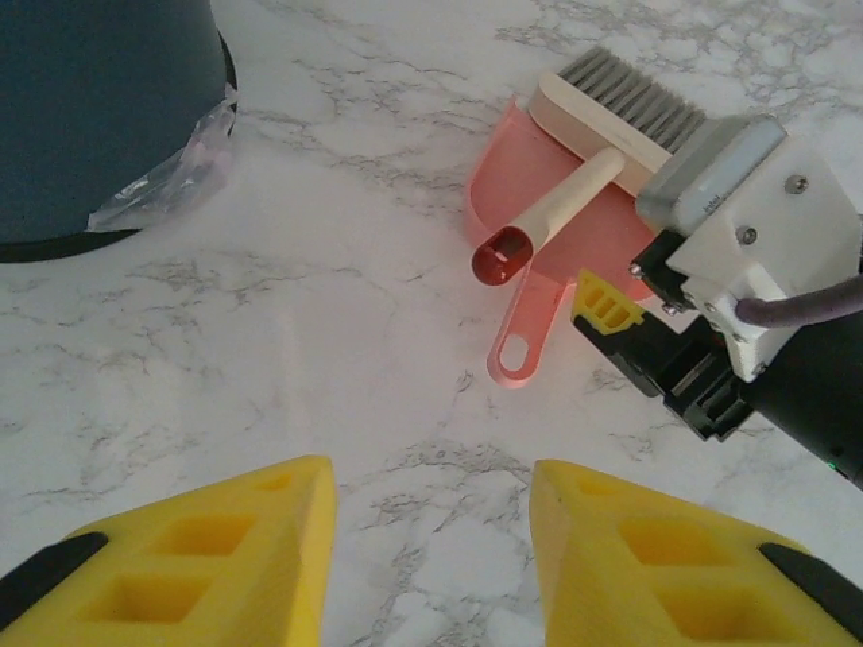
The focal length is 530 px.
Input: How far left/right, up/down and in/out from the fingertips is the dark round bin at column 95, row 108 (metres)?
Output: 0.151 to the left, 0.041 up, 0.174 forward
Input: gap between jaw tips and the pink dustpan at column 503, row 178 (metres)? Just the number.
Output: 0.299
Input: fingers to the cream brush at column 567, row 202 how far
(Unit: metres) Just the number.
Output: 0.251
